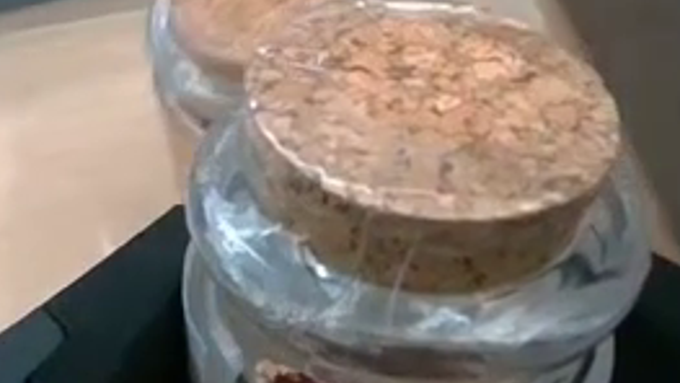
- Can you estimate how wide the cork lid located at (433, 125) actually is in centimetres?
= 2.9
- Camera distance of the cork lid located at (433, 125) in centimetres?
= 6.7
